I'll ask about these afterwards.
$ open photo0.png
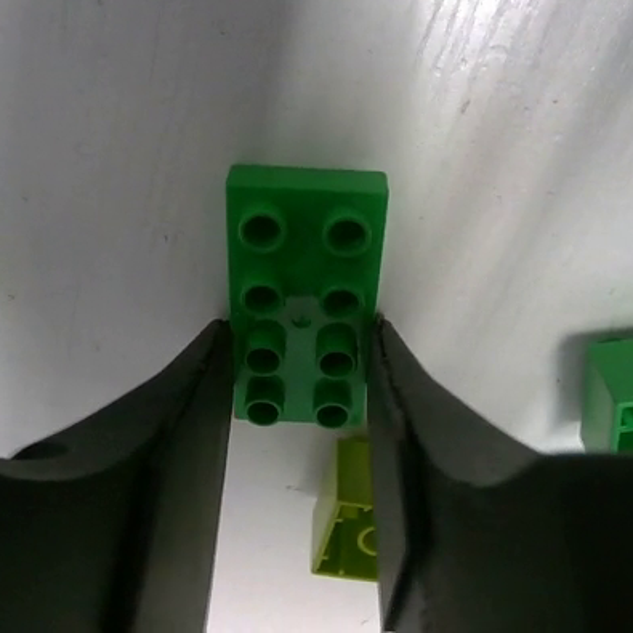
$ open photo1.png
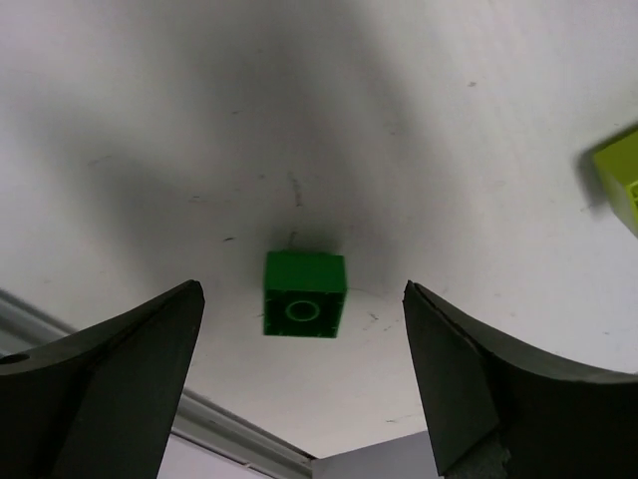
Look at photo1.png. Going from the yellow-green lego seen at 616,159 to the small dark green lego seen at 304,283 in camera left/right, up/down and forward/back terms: 102 millimeters to the left, 42 millimeters down and 22 millimeters forward.
